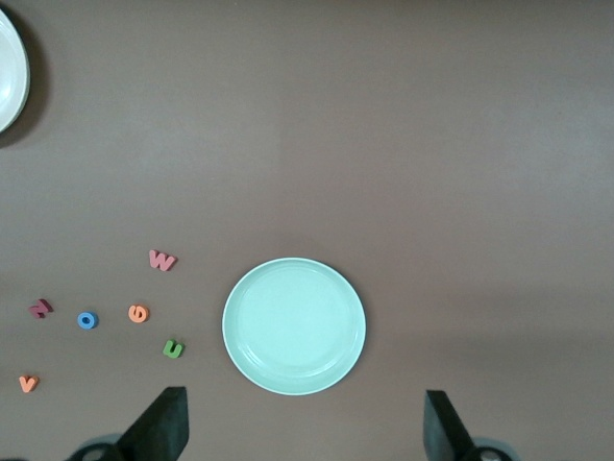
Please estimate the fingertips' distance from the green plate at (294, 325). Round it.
Approximately 17 in.

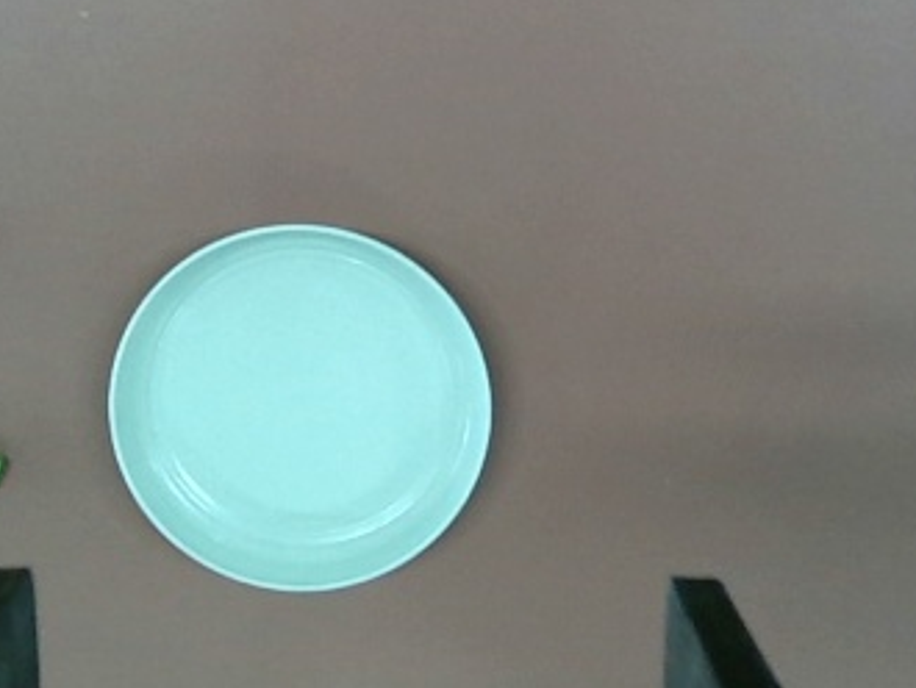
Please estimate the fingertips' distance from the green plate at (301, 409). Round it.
Approximately 17 in.

